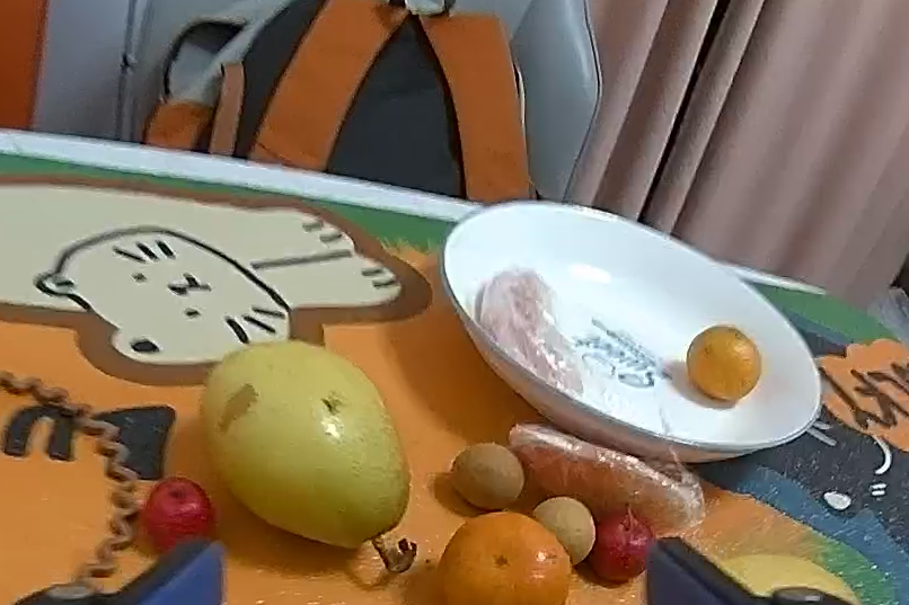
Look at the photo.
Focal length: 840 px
<question>If the arm picks up objects in order from the right of the image to the left, which does it grab first, the small orange located at x=724, y=364 or the green-yellow mango?</question>
<answer>the small orange</answer>
<question>Suppose a camera move to centre the green-yellow mango is too small. Which side of centre will the green-yellow mango still be on, left or right?</question>
<answer>left</answer>
<question>If the gripper traveled in a straight line from the camera to each object, which trip would be longer, the small orange located at x=724, y=364 or the green-yellow mango?</question>
<answer>the small orange</answer>
<question>Suppose a depth sensor read the green-yellow mango as exactly as far away as the small orange located at x=724, y=364, and the reading for the small orange located at x=724, y=364 was accurate. Was the reading for the green-yellow mango too low or too high?</question>
<answer>too high</answer>
<question>Does a leftward nudge carry the small orange located at x=724, y=364 toward the centre or away from the centre of the image?</question>
<answer>toward the centre</answer>
